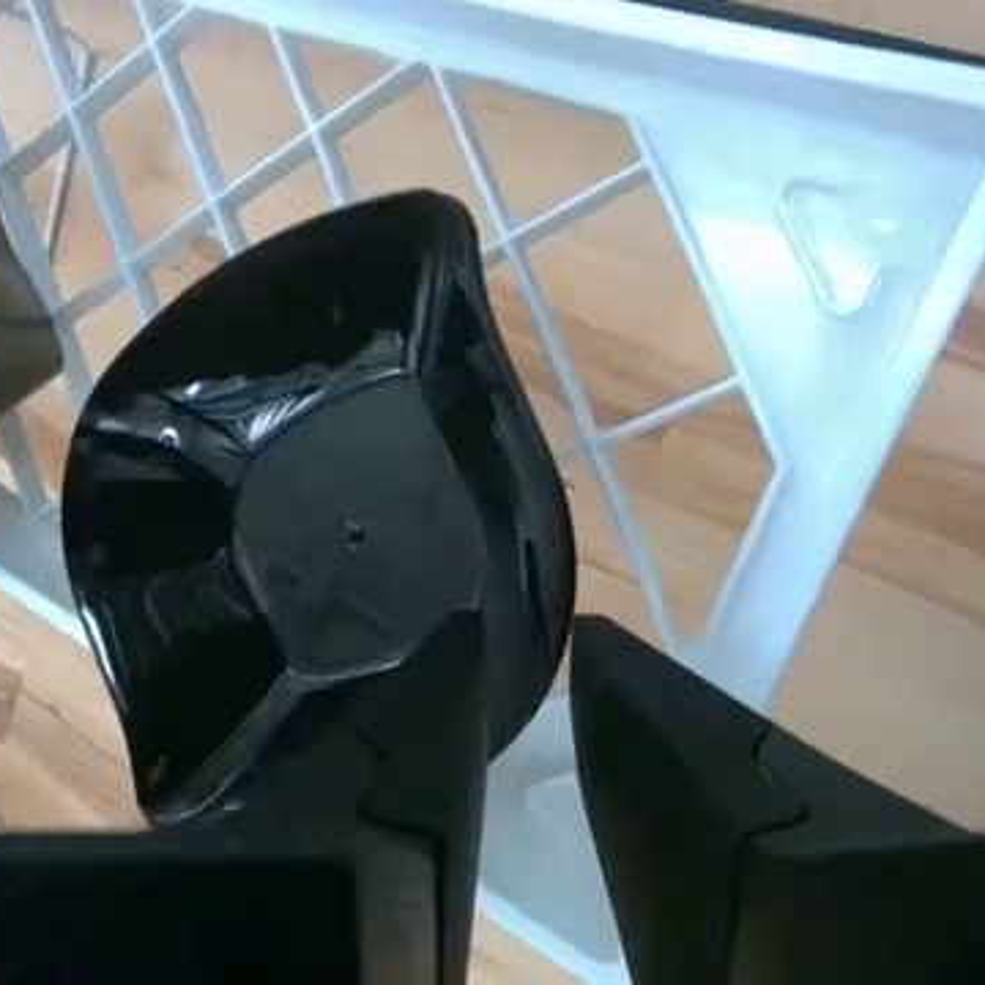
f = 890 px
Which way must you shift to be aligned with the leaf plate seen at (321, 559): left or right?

Confirmed: left.

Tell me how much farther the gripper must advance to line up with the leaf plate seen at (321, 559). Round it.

0.03 meters from the fingertips.

